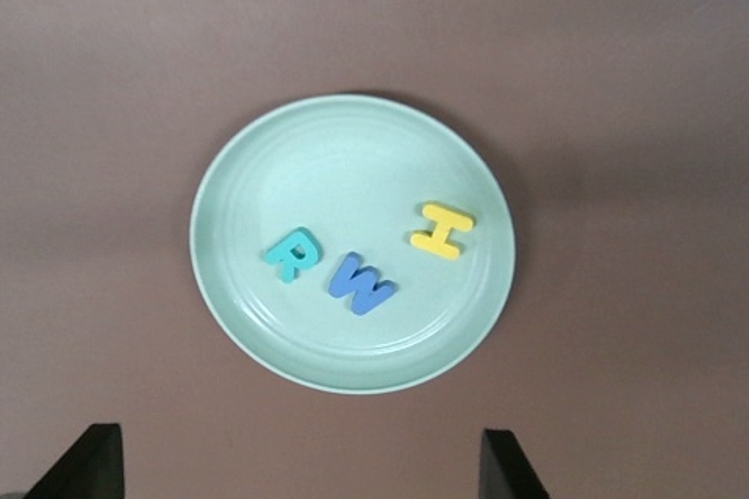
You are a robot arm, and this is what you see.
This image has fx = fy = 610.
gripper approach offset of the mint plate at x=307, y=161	221 millimeters
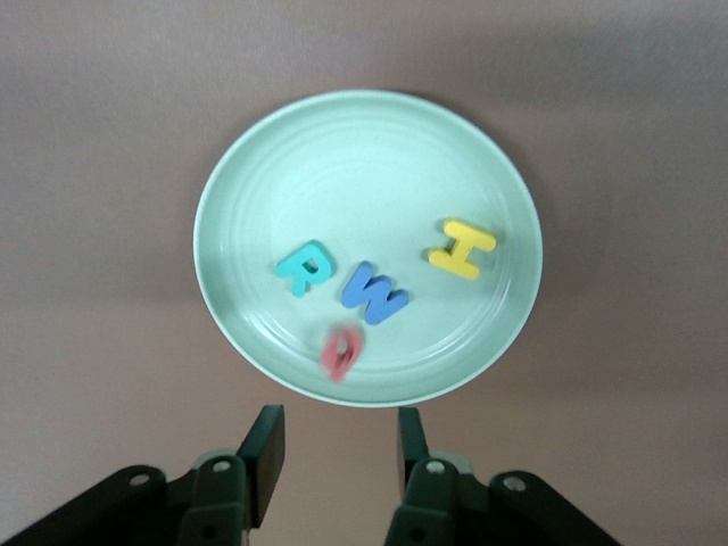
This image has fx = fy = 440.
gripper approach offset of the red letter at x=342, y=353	138 millimeters
